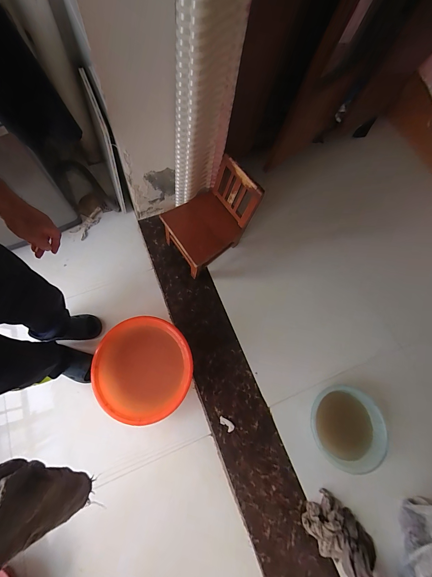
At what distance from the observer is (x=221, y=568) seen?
117.0 centimetres

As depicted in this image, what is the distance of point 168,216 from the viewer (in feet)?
3.71

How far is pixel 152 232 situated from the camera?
139.5 cm

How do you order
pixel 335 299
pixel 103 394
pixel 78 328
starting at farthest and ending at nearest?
pixel 335 299, pixel 78 328, pixel 103 394

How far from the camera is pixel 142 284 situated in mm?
1369

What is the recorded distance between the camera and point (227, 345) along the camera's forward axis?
4.337ft

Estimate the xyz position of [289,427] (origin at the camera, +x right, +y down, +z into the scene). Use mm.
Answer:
(307, 581, 1273)

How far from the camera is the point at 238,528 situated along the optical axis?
3.870 ft

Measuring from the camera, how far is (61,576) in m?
1.12

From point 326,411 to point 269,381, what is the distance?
0.832 feet

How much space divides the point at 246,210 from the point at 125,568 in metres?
1.49

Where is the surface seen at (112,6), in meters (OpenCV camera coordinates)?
(-0.326, -0.895, 0.714)

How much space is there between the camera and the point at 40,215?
1.596 feet

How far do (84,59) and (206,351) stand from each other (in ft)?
4.38

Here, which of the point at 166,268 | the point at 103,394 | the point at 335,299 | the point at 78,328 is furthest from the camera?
the point at 335,299

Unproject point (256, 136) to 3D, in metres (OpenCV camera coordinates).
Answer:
(0.231, -0.902, 1.498)

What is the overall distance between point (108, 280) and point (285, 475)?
1.18 m

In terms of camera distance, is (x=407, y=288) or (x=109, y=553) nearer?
(x=109, y=553)

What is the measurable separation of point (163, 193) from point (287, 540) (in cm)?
153.9

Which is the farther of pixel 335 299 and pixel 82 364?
pixel 335 299

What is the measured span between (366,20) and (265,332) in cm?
151.4

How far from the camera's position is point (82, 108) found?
108.1cm

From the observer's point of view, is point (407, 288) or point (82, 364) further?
point (407, 288)
